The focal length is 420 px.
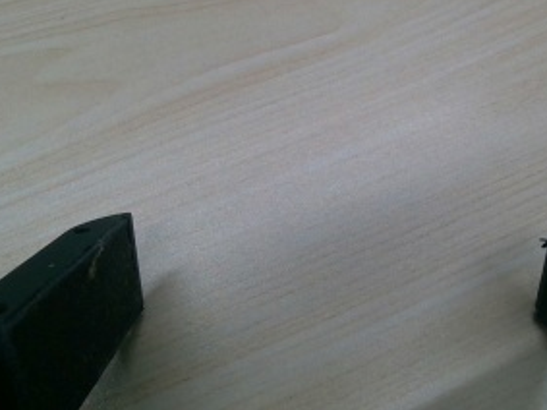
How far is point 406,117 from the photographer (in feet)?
0.39

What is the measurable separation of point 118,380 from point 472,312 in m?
0.08

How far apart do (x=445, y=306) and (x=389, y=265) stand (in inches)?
0.61

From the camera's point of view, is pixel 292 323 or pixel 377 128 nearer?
pixel 292 323

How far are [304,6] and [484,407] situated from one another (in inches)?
5.08

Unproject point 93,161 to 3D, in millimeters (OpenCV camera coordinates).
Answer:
(-49, -12, 118)

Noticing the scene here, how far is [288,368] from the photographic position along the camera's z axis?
0.296 feet

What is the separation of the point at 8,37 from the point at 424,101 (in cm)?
13.5

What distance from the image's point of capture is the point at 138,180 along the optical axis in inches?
4.50

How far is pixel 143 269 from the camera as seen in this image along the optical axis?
0.10 m

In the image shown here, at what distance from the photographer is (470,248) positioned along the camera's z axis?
0.10 metres

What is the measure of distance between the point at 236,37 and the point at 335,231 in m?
0.07

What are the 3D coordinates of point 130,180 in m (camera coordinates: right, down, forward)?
(-0.038, -0.006, 0.114)

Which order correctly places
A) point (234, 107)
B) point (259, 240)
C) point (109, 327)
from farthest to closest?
point (234, 107) > point (259, 240) > point (109, 327)

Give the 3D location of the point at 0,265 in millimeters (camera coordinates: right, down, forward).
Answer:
(-66, 15, 107)

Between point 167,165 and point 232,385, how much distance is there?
2.34 inches

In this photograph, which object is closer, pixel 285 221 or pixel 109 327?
pixel 109 327

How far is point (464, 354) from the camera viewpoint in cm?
8.8

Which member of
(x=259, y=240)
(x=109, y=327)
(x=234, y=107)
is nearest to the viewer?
(x=109, y=327)

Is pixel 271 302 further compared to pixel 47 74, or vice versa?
pixel 47 74

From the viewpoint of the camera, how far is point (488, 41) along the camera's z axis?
0.13 metres

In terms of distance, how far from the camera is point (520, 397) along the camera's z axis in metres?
0.08

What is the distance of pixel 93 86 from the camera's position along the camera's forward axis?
0.432 ft
